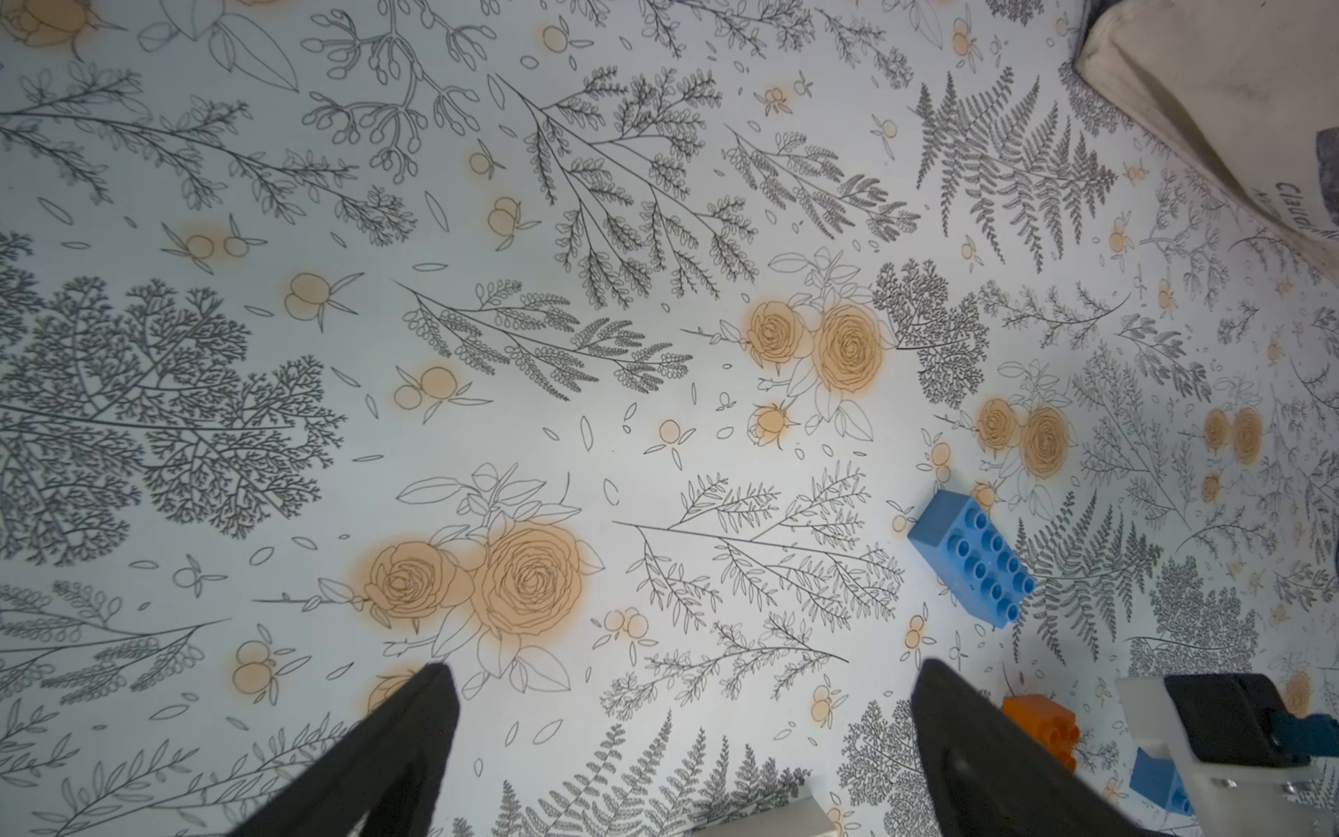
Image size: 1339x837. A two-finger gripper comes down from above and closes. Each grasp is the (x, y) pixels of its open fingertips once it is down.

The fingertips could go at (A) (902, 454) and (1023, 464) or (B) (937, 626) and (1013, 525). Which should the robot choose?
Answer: B

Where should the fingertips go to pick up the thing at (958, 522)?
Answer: [[935, 599], [991, 515]]

